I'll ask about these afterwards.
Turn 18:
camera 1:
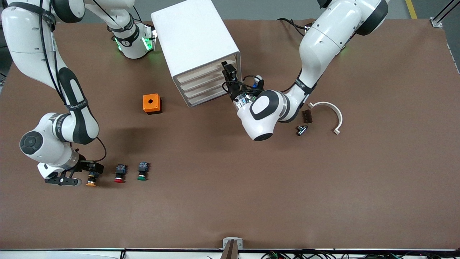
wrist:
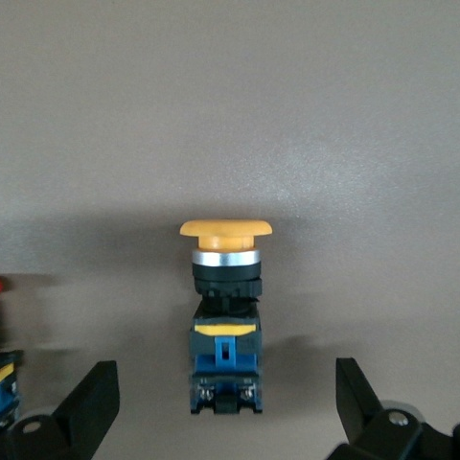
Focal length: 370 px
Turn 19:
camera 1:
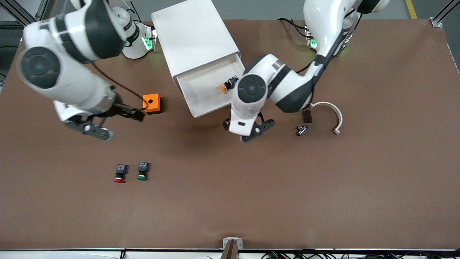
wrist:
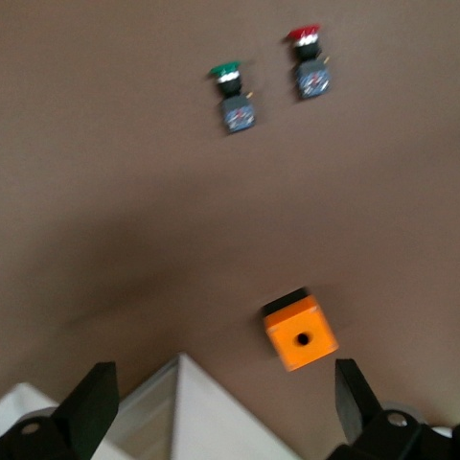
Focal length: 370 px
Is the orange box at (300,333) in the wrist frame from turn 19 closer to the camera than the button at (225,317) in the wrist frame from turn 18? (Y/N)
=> N
